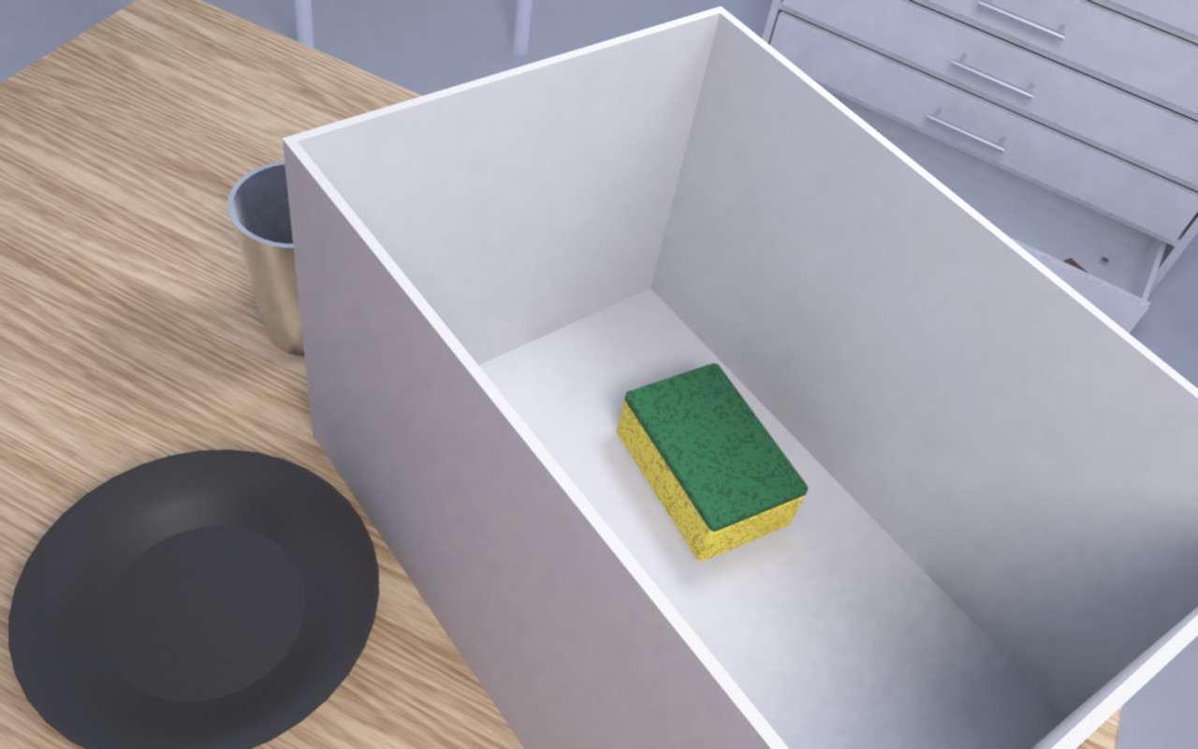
In this image, the depth of the plate at [194, 604] is roughly 55.9 cm.
In camera coordinates, point [514, 368] has a depth of 69.3 cm.
Measured in 3D, the distance from the sponge at [709, 461] to the plate at [194, 604] is 28.8 cm.
From where the picture was taken, point [313, 616] is about 56.1 cm away.
Seen from the camera, the sponge at [709, 461] lies at a depth of 61.8 cm.
The range from the camera to point [516, 435] is 39.2 cm.
Point [163, 215] is at a depth of 73.9 cm.
Along the camera's viewing axis, point [843, 439] is 65.0 cm out.
